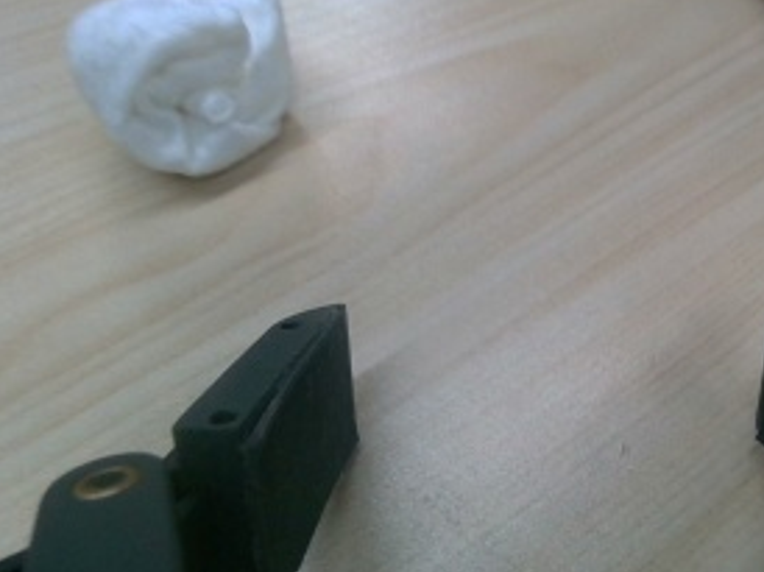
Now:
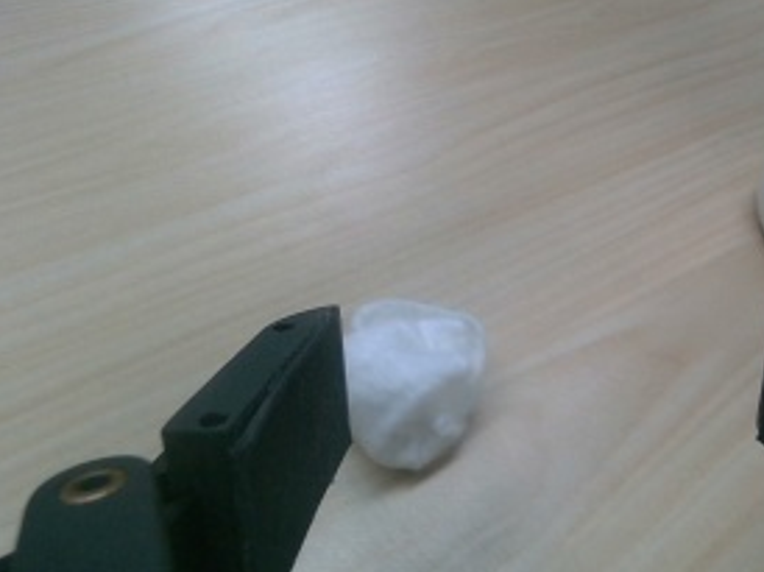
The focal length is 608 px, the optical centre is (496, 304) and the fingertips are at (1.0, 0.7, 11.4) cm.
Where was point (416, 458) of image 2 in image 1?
[190, 160]
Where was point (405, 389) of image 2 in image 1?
[136, 37]
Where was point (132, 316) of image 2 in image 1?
out of view
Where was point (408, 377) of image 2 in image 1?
[141, 23]
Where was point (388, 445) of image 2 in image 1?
[130, 127]
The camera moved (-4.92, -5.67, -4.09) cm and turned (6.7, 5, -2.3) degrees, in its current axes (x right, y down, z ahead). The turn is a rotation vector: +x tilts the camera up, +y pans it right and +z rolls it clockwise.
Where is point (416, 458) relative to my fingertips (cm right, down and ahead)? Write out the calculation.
Match in image 1: (190, 160)
Lens distortion: small
Without the rotation = (190, 160) rotated by (-6.7, -5, 2.3) degrees = (133, 215)
Shift in x = 133 − 416 = -283 px
Pixels from centre = 133 − 496 = -363 px
Depth = (focal length × move right − pixels from centre × move ahead) / shift = (608 × (-4.92) − (-363) × (-4.09)) / (-283) = (-2991.36 − 1484.67) / (-283) = -4476.03 / (-283) = 15.8 cm
Right of the camera = (x − centre x) × depth / focal length = (416 − 496) × 15.8 / 608 = -2.1 cm
Down from the camera = (y − centre y) × depth / focal length = (458 − 304) × 15.8 / 608 = 4.0 cm
Offset = (right, down, depth) − fingertips = (-2.1, 4.0, 15.8) − (1.0, 0.7, 11.4) = (-3.1, 3.3, 4.4) cm
Between the fingers? no
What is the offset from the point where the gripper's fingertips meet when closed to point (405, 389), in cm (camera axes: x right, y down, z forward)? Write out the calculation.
Match in image 1: (136, 37)
Lens distortion: small
Without the rotation = (136, 37) rotated by (-6.7, -5, 2.3) degrees = (89, 91)
Shift in x = 89 − 405 = -316 px
Pixels from centre = 89 − 496 = -407 px
Depth = (focal length × move right − pixels from centre × move ahead) / shift = (608 × (-4.92) − (-407) × (-4.09)) / (-316) = (-2991.36 − 1664.63) / (-316) = -4655.99 / (-316) = 14.7 cm
Right of the camera = (x − centre x) × depth / focal length = (405 − 496) × 14.7 / 608 = -2.2 cm
Down from the camera = (y − centre y) × depth / focal length = (389 − 304) × 14.7 / 608 = 2.1 cm
Offset = (right, down, depth) − fingertips = (-2.2, 2.1, 14.7) − (1.0, 0.7, 11.4) = (-3.2, 1.4, 3.3) cm
Between the fingers? no
